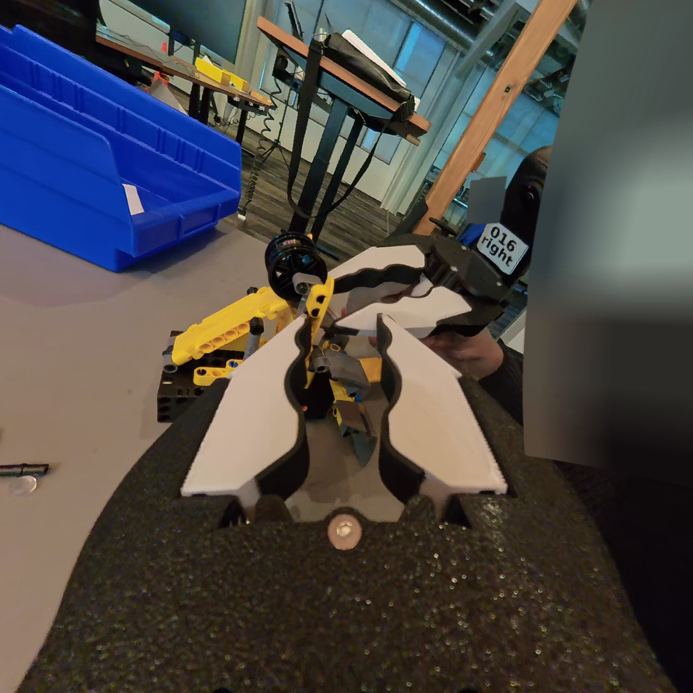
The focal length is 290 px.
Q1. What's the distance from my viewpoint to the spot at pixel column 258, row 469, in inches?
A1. Approx. 2.6 in

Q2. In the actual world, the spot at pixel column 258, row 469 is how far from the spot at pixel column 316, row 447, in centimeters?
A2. Approx. 14.4 cm

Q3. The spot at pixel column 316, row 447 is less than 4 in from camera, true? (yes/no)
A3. No

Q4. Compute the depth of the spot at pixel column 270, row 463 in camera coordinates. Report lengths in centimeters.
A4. Approx. 6.7 cm

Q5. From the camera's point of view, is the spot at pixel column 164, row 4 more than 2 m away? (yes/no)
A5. Yes

